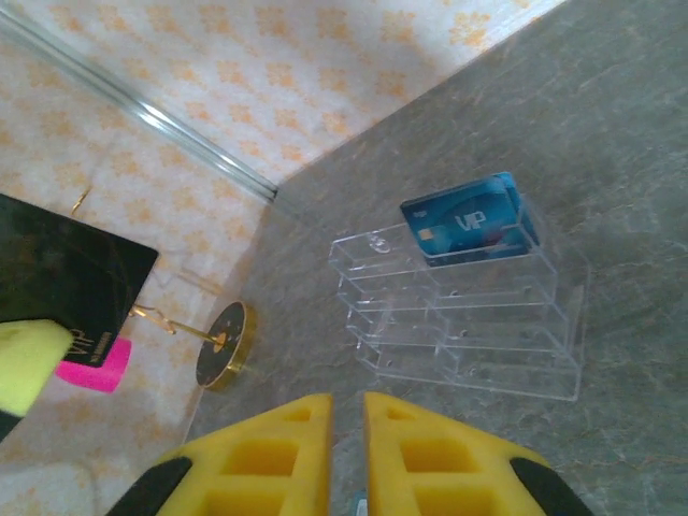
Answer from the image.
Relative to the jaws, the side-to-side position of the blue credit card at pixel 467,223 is eight centimetres to the right.
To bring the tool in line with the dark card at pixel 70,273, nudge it left.
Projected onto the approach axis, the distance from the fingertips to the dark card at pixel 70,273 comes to seven centimetres.
